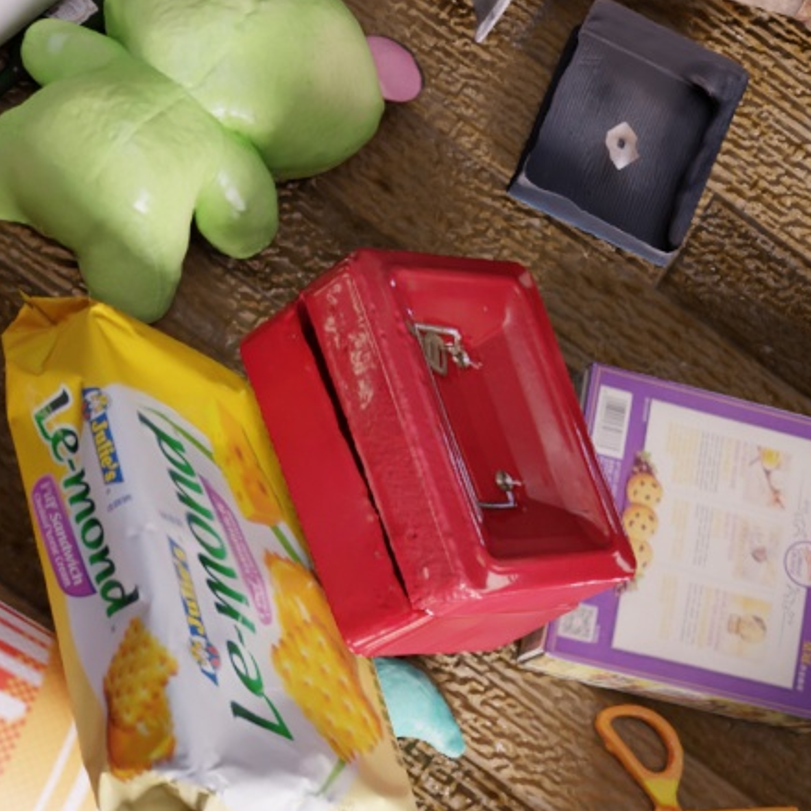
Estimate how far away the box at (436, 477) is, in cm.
72.3
